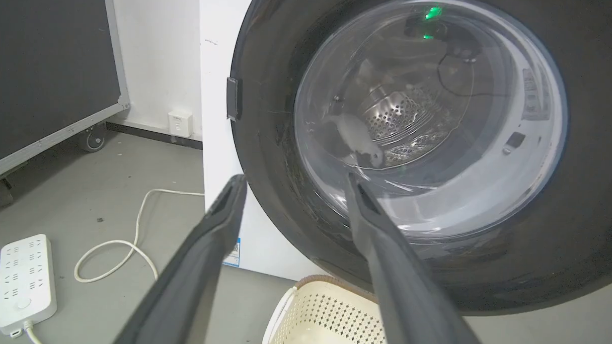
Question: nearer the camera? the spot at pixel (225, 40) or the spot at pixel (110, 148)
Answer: spot at pixel (225, 40)

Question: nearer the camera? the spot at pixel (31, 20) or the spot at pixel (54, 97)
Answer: spot at pixel (31, 20)

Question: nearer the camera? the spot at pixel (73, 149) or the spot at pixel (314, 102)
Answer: spot at pixel (314, 102)

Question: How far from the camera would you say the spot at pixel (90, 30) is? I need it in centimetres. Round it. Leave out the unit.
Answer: 77

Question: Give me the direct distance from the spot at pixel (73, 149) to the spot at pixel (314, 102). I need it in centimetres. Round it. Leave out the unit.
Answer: 116

